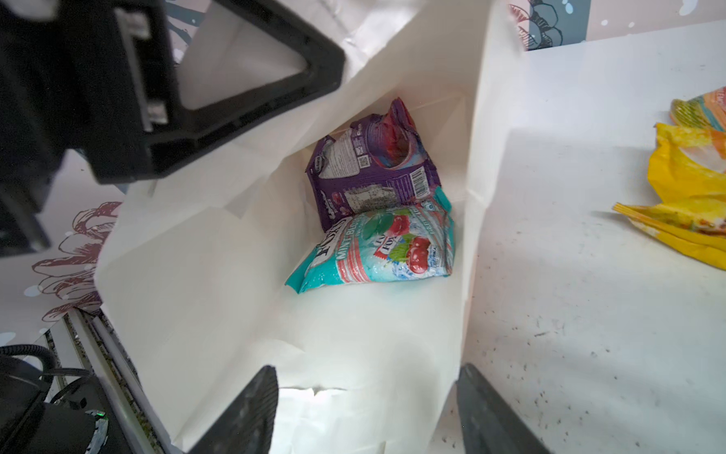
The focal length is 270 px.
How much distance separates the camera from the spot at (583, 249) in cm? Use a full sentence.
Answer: From where the picture was taken, the spot at (583, 249) is about 23.8 cm away.
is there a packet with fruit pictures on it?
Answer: yes, there is
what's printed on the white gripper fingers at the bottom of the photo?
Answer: the gripper fingers at the bottom are dark grey or black, not white, and no print shows on them.
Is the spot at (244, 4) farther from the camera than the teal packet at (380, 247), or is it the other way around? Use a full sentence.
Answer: In terms of distance to the camera, between the spot at (244, 4) and the teal packet at (380, 247) the larger belongs to the teal packet at (380, 247).
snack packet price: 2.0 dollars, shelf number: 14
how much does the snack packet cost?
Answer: 2.0 dollars
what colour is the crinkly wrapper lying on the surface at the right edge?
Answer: it's mostly yellow.
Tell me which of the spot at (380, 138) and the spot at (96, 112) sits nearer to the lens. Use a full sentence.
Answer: In this photo, of the spot at (380, 138) and the spot at (96, 112), the one closer to the camera is the spot at (96, 112).
